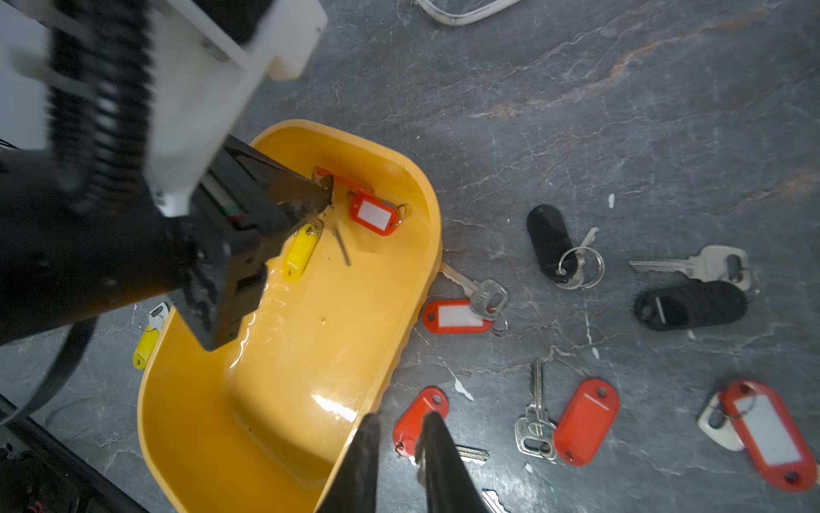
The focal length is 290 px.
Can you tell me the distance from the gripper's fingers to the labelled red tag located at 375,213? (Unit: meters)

0.158 m

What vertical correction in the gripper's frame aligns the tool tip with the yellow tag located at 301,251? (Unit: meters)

down by 0.021 m

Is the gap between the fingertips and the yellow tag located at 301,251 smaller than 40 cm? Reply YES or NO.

YES

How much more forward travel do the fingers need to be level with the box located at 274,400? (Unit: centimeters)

10.3 cm

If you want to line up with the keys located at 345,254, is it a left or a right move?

left

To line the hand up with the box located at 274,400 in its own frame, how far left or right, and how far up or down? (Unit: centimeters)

left by 10.8 cm and down by 12.3 cm

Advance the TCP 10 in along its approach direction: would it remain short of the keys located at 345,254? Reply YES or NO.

NO

